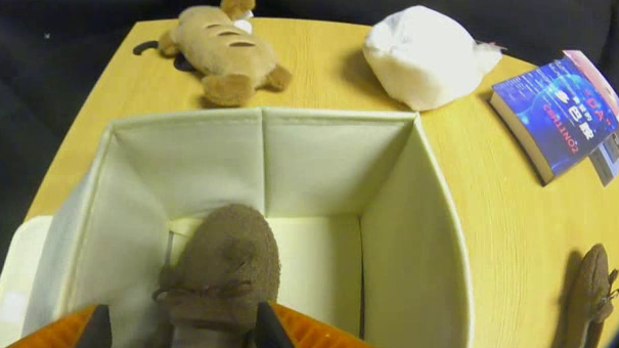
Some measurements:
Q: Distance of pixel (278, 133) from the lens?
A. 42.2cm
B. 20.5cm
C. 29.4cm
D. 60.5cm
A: B. 20.5cm
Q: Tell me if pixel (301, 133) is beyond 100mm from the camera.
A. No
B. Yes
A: B. Yes
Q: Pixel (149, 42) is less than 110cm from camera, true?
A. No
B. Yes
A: B. Yes
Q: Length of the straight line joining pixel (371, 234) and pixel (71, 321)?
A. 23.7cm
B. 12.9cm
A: A. 23.7cm
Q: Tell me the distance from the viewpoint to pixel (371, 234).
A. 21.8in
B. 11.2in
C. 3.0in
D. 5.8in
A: B. 11.2in
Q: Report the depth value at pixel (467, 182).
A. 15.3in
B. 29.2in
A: A. 15.3in
